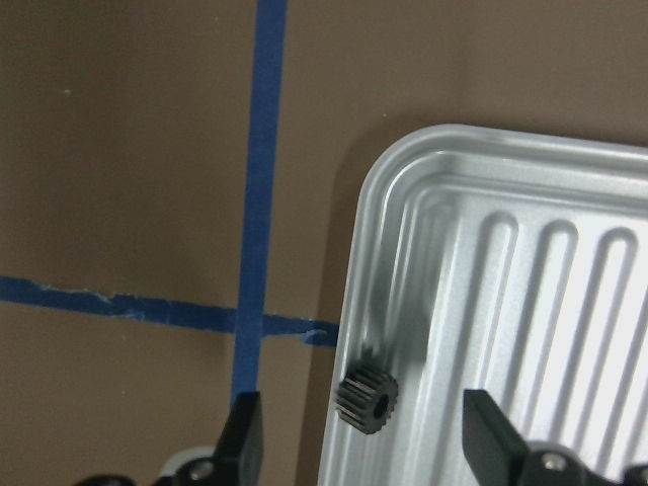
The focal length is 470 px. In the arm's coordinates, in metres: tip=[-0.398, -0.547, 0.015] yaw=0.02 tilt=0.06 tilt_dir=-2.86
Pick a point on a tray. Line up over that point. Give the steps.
Tray: at (498, 277)
Spot straight below the gripper: (360, 412)
Gap right in the picture ≈ 0.049 m
Gap up in the picture ≈ 0.043 m
Picture right, in the arm's axes = (cos(yaw), sin(yaw)) = (cos(0.02), sin(0.02)) = (1.000, 0.020)
Picture up, in the arm's axes = (-sin(yaw), cos(yaw)) = (-0.020, 1.000)
Move = gap right × picture right + gap up × picture up = 0.049 × (1.000, 0.020) + 0.043 × (-0.020, 1.000) = (0.048, 0.044) m
Target = tip + move = (-0.398, -0.547) + (0.048, 0.044) = (-0.350, -0.503) m
Distance to move = √(0.048² + 0.044²) = 0.065 m
Lined up before moving (within 0.02 m)? 0.065 ≥ 0.02, so no
